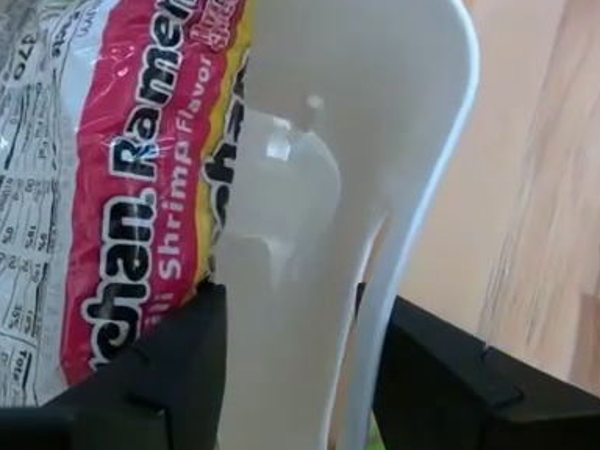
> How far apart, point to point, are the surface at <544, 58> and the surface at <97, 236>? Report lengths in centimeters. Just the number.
21.3
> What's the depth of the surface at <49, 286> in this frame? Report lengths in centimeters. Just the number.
9.0
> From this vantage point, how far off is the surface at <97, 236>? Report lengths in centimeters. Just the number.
8.9
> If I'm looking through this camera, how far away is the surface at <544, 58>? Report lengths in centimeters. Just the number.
23.0
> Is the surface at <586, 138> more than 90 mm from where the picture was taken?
yes
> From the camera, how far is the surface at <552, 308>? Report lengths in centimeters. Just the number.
22.8
